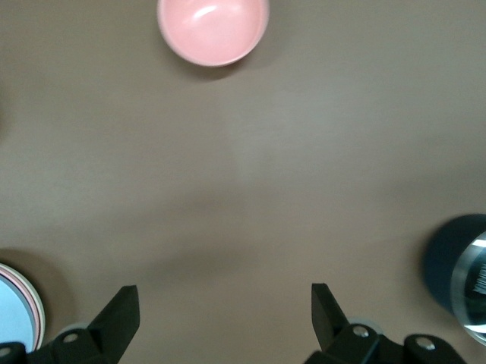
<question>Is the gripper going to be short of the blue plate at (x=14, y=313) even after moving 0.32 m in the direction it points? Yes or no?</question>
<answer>No.</answer>
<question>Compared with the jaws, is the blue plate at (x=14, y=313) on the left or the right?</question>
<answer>left</answer>
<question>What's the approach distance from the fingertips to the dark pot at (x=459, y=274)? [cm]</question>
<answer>18.5</answer>
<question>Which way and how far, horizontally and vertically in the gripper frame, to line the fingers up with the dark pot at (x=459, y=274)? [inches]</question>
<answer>right by 10.9; down by 3.0</answer>
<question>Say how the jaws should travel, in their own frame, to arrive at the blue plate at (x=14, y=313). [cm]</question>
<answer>left by 32.0; down by 15.8; forward by 24.4</answer>
